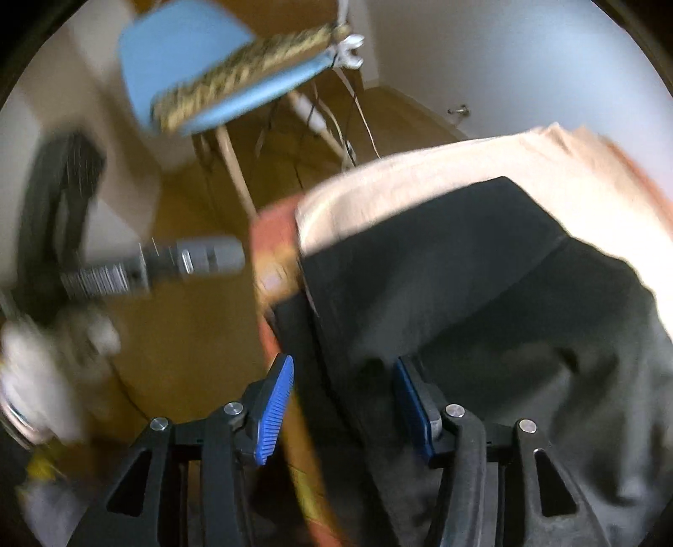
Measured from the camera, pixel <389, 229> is 0.172 meters away.
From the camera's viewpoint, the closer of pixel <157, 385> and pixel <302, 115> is pixel <302, 115>.
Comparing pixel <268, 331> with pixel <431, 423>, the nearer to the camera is pixel <431, 423>.
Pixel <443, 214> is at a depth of 0.172 meters.
